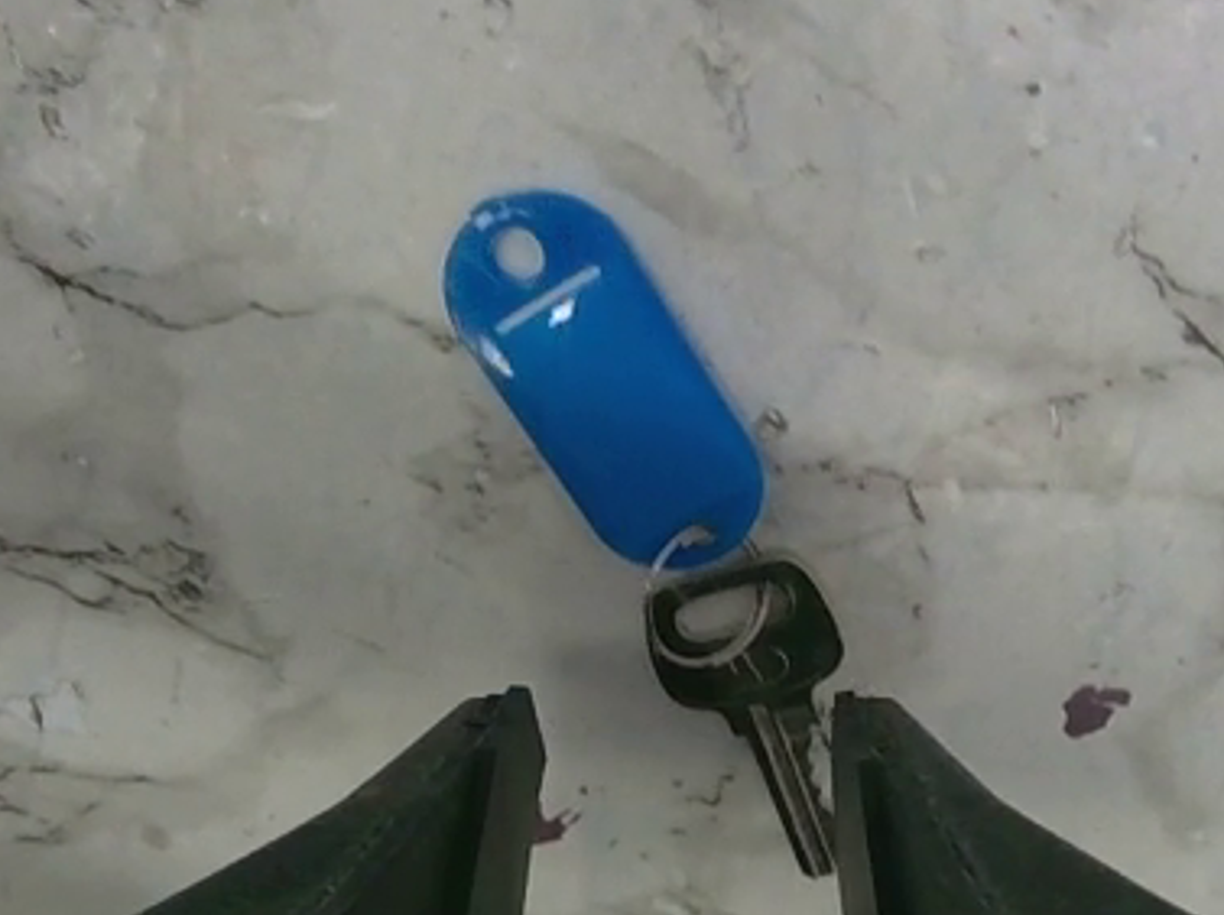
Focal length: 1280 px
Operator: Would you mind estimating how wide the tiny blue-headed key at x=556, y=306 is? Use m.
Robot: That'd be about 0.02 meters.
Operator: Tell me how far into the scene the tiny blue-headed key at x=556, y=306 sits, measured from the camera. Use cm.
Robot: I'd say 14 centimeters.
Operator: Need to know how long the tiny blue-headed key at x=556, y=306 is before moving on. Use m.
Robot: 0.05 meters or so.
